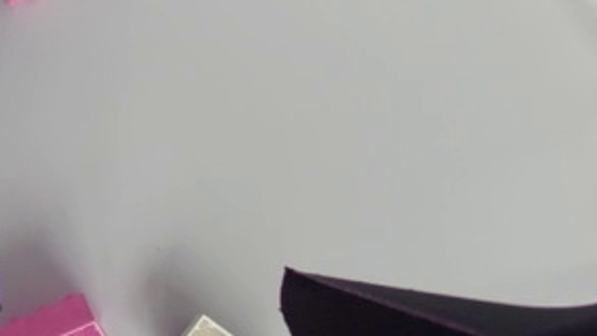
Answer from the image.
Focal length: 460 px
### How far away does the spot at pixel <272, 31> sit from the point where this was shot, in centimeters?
31.7

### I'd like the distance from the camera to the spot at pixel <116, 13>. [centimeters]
28.0

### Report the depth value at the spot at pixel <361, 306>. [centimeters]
8.5

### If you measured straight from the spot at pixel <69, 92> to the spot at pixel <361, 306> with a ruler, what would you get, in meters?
0.237

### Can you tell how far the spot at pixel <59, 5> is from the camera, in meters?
0.268

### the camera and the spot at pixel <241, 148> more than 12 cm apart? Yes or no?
Yes.

